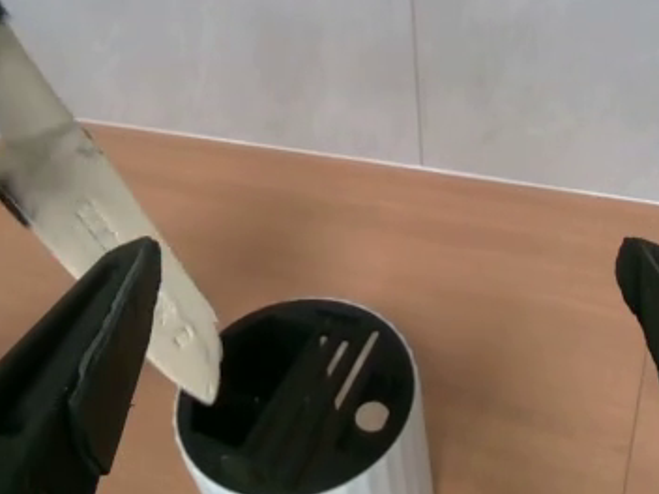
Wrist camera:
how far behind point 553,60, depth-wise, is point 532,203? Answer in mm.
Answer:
126 mm behind.
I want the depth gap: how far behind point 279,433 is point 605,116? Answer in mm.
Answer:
Looks like 321 mm.
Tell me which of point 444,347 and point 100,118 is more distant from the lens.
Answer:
Farther: point 100,118
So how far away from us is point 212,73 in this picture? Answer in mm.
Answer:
Somewhere near 921 mm.
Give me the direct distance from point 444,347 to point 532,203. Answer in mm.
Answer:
Just about 267 mm.
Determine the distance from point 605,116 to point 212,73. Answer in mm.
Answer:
My estimate is 554 mm.
